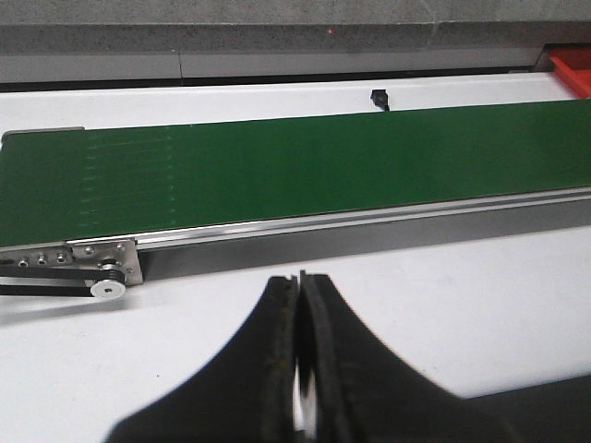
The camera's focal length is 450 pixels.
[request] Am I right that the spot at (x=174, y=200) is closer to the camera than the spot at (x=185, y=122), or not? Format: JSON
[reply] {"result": true}
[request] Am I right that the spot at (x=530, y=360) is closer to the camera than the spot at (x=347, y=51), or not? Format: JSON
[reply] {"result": true}
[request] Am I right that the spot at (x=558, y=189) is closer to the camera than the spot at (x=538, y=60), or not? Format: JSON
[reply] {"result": true}
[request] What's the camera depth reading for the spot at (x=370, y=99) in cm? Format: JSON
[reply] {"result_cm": 68.1}
